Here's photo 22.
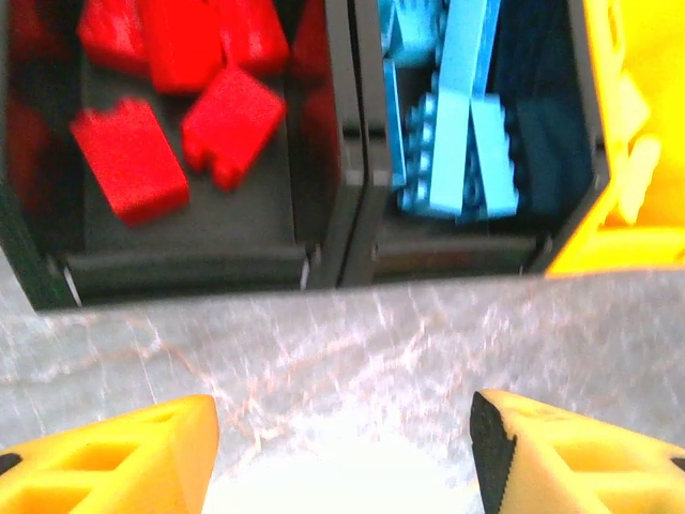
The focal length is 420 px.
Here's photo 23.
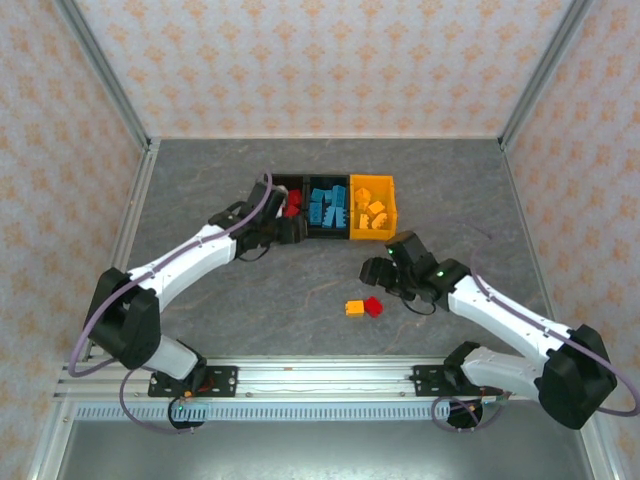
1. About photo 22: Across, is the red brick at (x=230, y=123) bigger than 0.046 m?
No.
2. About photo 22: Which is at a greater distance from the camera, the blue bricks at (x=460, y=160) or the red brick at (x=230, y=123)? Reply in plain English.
The blue bricks, I'd say.
